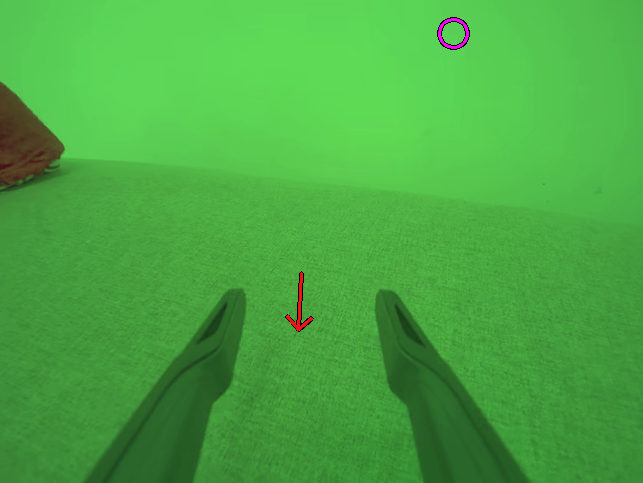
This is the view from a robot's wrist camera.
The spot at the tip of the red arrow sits 154 millimeters from the camera.
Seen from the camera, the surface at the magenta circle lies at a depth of 378 millimeters.
